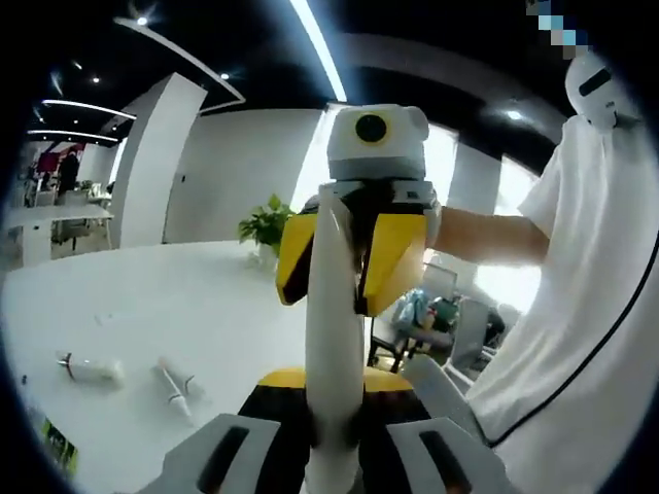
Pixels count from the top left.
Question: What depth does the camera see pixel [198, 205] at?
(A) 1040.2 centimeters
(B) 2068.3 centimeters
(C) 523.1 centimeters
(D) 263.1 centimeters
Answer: (D)

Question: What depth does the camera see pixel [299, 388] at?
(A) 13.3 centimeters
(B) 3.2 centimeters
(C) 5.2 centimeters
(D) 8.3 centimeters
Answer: (D)

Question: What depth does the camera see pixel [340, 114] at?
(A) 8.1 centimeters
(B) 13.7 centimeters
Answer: (B)

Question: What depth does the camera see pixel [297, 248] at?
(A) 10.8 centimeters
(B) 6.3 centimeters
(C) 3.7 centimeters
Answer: (A)

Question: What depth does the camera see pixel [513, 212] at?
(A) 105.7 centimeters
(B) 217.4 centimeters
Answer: (B)

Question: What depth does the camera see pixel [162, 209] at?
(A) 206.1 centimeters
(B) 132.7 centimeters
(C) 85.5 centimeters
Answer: (A)

